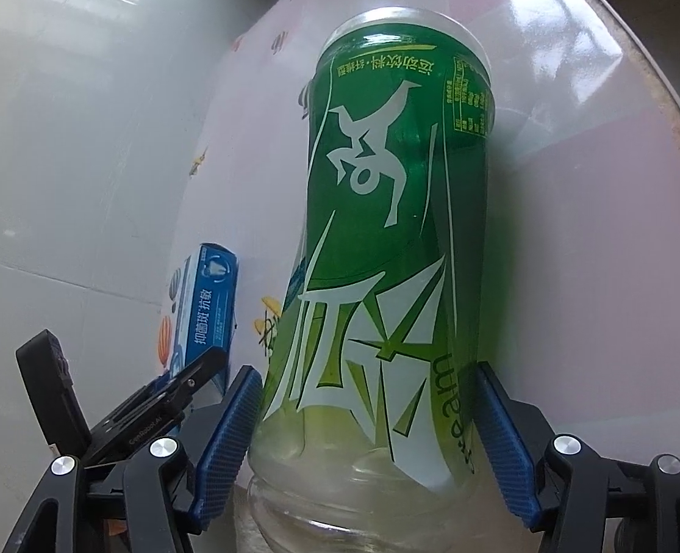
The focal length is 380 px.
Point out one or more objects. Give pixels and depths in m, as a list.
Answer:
- pink tablecloth [572,245]: 0.113 m
- green label [390,220]: 0.100 m

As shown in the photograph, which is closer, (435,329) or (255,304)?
(435,329)

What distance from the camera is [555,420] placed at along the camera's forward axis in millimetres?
104

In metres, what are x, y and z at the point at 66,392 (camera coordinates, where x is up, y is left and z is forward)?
(-0.065, 0.160, 0.166)

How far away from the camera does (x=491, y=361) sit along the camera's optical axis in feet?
0.427

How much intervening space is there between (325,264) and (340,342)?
0.022 m

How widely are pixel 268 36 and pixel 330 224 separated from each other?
19.81 inches

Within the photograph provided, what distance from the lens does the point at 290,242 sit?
0.867 ft

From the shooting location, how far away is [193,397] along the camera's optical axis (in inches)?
9.90

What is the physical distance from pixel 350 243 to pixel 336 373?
3.5 cm

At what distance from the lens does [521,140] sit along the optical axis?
138 millimetres

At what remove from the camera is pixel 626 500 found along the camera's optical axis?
5.5cm

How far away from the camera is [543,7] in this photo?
5.28 inches

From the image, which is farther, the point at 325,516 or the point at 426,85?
the point at 426,85

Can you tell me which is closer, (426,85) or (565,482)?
(565,482)

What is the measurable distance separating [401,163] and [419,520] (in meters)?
0.099

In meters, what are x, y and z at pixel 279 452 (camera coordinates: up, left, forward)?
(-0.047, 0.017, 0.093)

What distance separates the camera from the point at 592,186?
11.0cm
